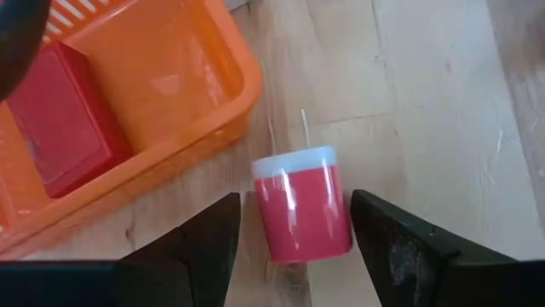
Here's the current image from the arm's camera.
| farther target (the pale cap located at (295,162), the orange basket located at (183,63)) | the orange basket |
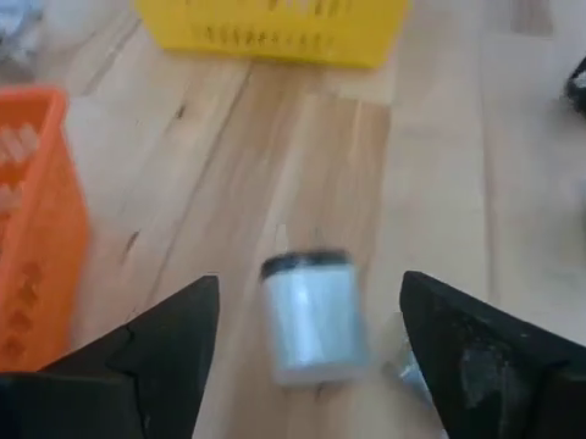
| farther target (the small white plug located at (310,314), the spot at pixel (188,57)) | the spot at pixel (188,57) |
